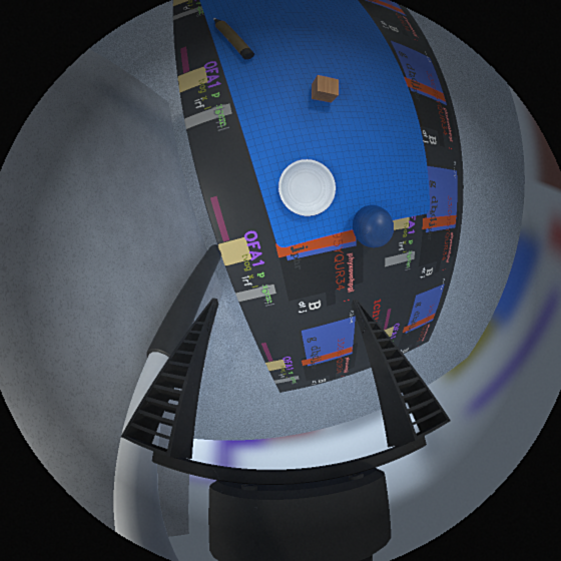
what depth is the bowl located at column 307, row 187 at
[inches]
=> 9.8 inches.
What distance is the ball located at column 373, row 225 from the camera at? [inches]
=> 9.0 inches.
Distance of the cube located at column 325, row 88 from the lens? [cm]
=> 15.2 centimetres.
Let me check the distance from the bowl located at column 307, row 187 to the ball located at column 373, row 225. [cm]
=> 10.9 centimetres.
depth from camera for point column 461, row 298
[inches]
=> 63.4 inches.
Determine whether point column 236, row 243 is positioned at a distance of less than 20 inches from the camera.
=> Yes.
